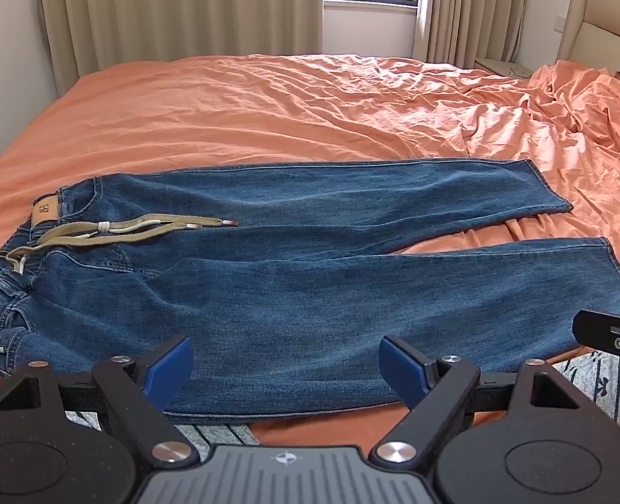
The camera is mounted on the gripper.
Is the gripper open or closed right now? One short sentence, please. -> The gripper is open.
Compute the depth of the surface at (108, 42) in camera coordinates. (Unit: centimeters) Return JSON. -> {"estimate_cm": 144.6}
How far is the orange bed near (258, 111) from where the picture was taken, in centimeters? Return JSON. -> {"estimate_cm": 79.1}
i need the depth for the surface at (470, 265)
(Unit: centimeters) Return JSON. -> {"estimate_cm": 47.5}
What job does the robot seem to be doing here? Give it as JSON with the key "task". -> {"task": "laying out or folding a pair of jeans on a bed"}
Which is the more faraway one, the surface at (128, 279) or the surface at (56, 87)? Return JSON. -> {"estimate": "surface at (56, 87)"}
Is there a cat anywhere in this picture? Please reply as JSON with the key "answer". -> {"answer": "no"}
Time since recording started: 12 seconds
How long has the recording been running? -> 12 seconds
